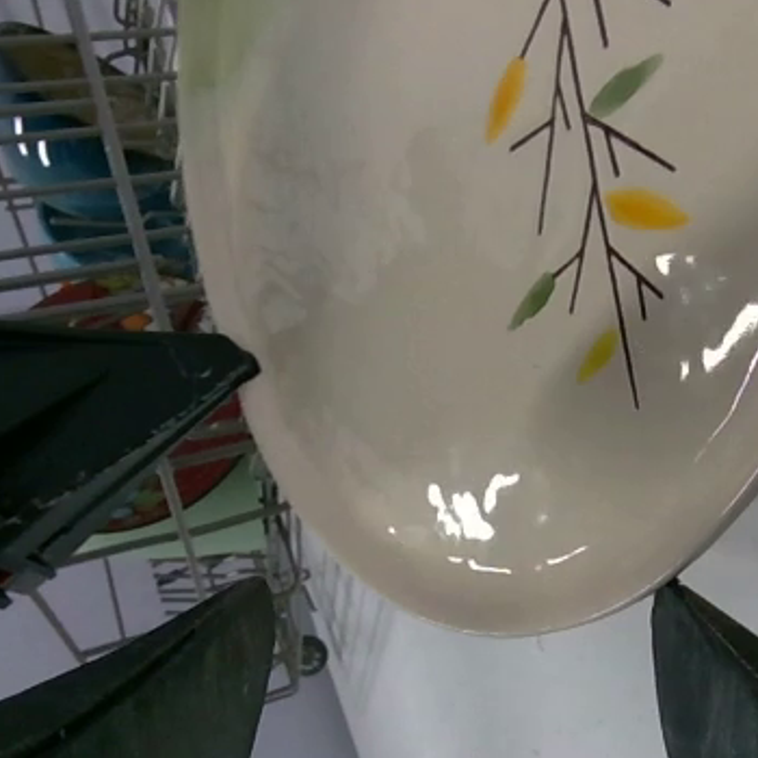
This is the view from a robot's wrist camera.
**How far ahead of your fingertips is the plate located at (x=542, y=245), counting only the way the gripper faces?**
7.0 cm

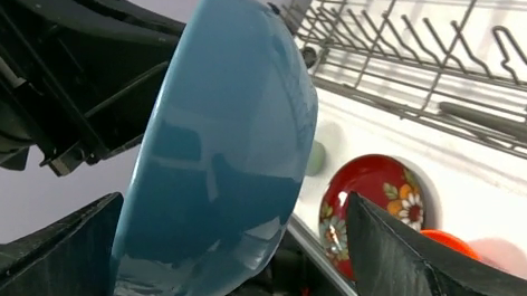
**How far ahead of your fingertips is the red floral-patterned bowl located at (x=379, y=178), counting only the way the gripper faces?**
24.6 cm

